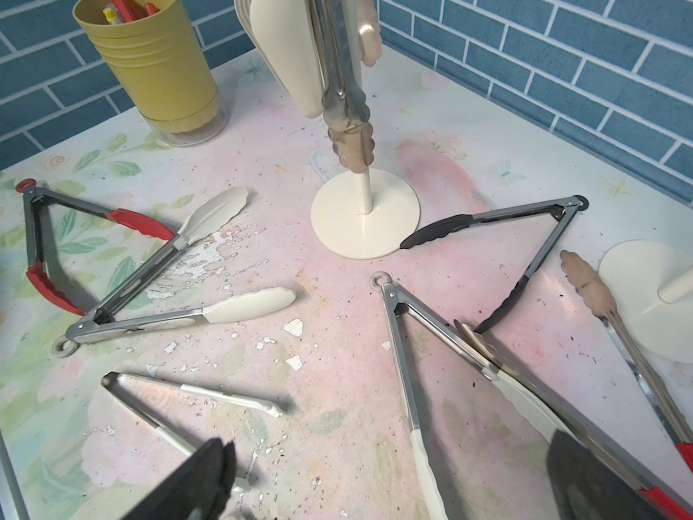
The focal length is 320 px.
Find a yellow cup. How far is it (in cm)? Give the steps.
Position in the image: (148, 50)
Edges: (121, 84), (194, 33)
Span in the image = √((194 − 121)² + (84 − 33)²) = 89 px
Real span ≈ 10.9 cm
Depth = focal length × real span / span in the image = 320 × 10.9 / 89 = 39.2 cm
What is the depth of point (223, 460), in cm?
9.1
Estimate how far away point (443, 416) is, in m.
0.304
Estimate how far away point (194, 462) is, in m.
0.082
